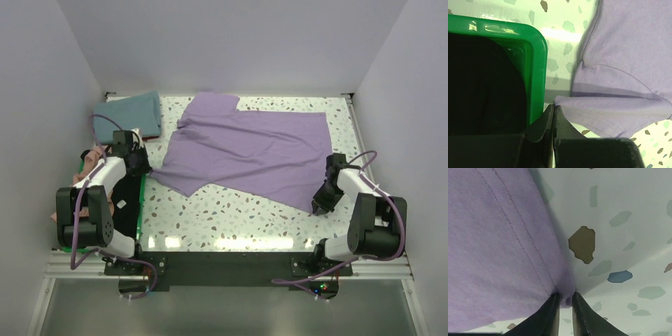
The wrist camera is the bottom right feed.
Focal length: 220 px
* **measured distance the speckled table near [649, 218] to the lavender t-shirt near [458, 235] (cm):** 9.7
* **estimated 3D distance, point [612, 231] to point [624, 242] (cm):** 1.1
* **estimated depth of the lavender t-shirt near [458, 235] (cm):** 11.1
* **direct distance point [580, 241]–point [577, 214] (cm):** 1.6
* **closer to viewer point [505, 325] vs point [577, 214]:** point [577, 214]
